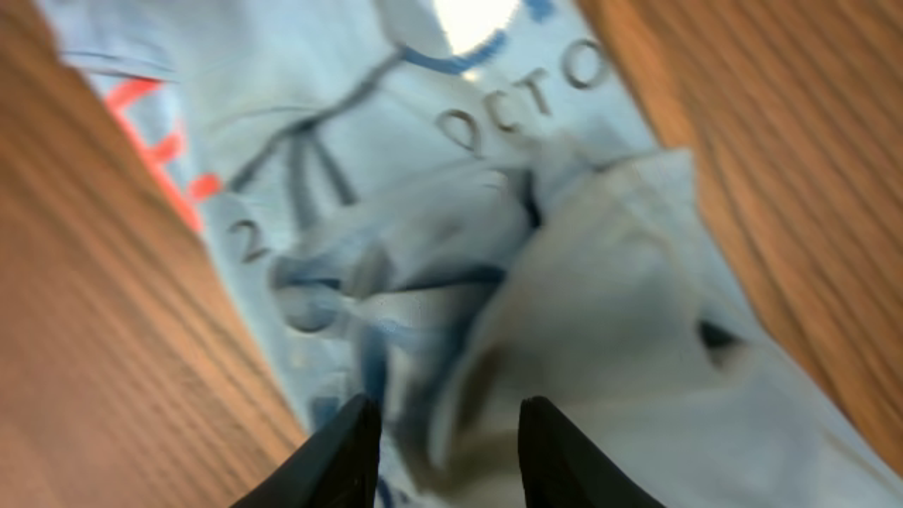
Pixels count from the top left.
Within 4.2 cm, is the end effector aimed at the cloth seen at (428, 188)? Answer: Yes
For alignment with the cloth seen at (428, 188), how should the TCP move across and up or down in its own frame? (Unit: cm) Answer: left 0.6, up 3.1
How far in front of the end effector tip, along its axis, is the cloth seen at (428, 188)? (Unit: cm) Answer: 6.2
